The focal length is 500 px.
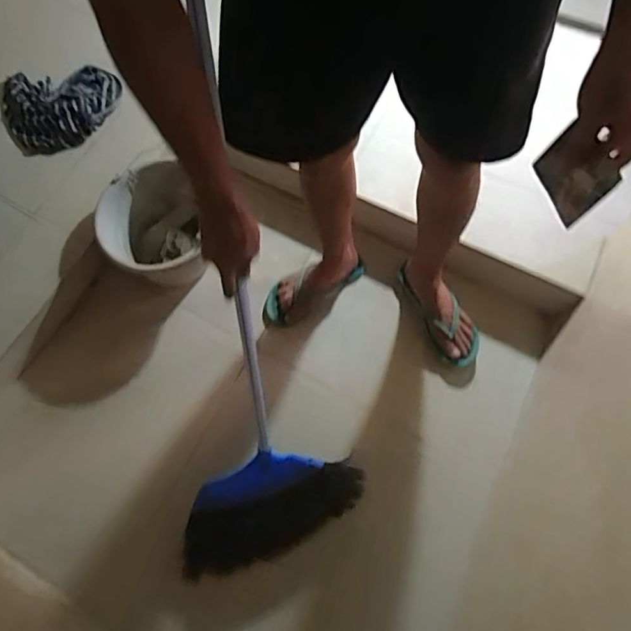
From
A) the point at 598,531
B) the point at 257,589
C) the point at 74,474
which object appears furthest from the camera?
the point at 74,474

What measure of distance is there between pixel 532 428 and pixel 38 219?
1136 millimetres

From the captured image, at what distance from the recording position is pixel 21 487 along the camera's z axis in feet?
3.472

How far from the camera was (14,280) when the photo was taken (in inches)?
40.33

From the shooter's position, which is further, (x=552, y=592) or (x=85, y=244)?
(x=85, y=244)

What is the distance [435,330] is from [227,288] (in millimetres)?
604

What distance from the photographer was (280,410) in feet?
3.566

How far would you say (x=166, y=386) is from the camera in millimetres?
1106

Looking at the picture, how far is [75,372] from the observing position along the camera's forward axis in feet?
3.575

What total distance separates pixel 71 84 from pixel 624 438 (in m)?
1.338

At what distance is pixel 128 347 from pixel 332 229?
556 mm

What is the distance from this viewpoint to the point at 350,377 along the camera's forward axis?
1.121 meters

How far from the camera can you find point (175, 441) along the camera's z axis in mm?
1070

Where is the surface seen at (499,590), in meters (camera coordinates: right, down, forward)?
(0.289, 0.439, 0.901)

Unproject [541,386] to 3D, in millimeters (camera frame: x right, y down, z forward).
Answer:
(448, 136, 1100)

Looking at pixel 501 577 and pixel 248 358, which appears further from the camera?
pixel 501 577

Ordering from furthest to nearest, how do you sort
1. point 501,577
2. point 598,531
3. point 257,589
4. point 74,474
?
point 74,474
point 257,589
point 501,577
point 598,531

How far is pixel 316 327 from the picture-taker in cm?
115.1

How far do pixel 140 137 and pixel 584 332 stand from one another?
1.024 metres

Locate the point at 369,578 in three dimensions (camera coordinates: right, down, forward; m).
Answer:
(0.095, 0.507, 1.051)

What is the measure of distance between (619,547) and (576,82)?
38.16 inches

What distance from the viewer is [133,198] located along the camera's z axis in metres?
1.087

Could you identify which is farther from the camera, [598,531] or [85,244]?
[85,244]
